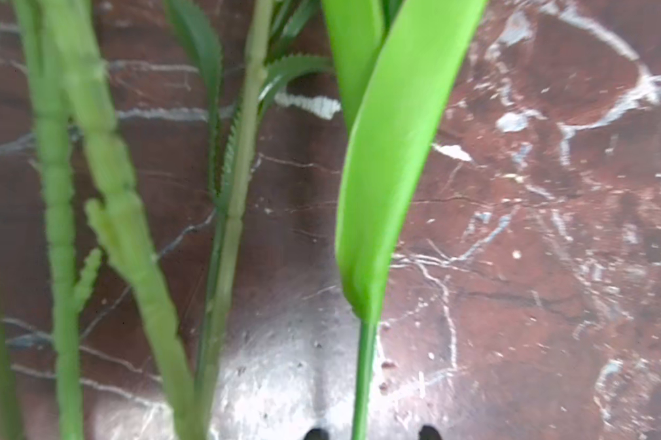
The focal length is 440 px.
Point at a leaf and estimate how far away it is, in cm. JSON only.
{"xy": [444, 6], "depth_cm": 9.8}
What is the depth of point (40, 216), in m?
0.113
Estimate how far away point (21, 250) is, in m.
0.112
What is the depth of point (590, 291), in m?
0.188
